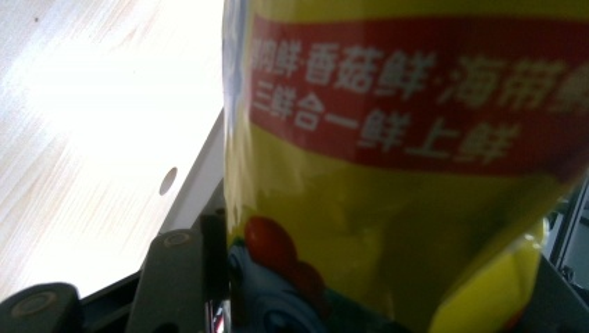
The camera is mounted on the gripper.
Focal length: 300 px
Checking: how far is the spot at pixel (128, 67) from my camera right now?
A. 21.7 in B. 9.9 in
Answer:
B.
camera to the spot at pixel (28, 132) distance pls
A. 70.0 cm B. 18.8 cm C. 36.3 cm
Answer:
B.
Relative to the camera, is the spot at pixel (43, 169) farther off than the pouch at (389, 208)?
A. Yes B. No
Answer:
A.
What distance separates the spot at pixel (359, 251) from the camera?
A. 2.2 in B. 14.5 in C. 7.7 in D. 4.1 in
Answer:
A.
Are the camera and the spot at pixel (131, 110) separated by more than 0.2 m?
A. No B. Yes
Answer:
B.
